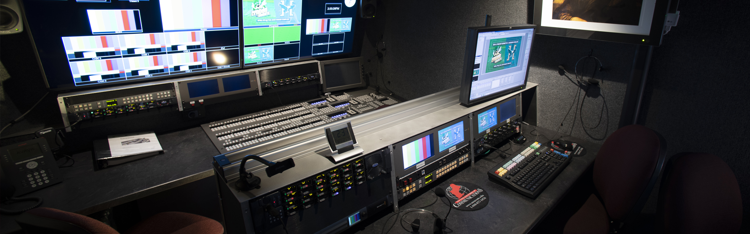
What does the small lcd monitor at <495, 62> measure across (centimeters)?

48 centimeters

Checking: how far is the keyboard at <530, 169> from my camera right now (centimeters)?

183 centimeters

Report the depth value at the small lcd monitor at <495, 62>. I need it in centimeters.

191 centimeters

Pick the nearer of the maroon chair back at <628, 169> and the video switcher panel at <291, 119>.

The maroon chair back

